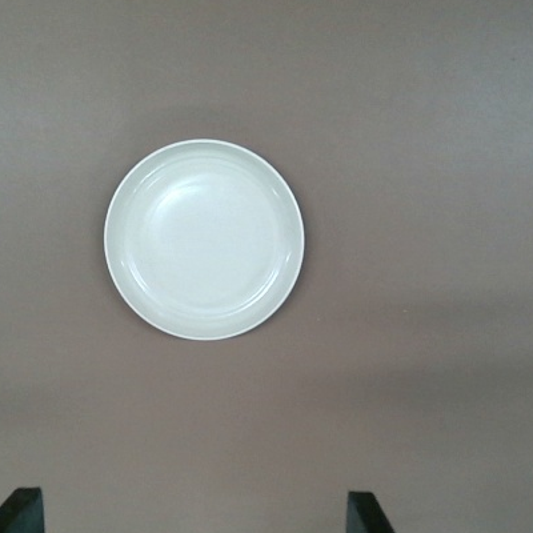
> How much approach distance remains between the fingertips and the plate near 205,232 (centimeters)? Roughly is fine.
Roughly 38 centimeters.
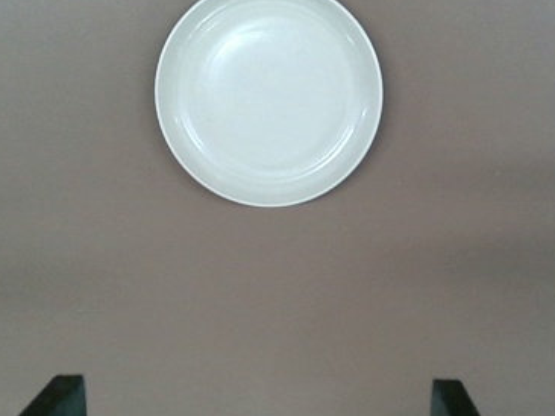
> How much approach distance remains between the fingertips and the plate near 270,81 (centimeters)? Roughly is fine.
Roughly 38 centimeters.
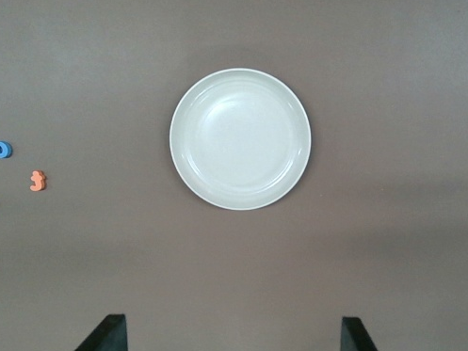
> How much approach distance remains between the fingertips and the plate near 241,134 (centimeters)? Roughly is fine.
Roughly 38 centimeters.
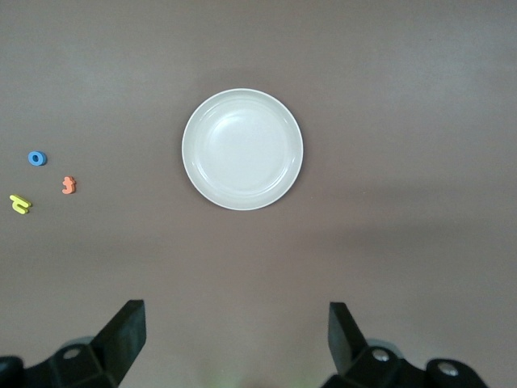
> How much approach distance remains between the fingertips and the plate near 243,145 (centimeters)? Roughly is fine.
Roughly 38 centimeters.
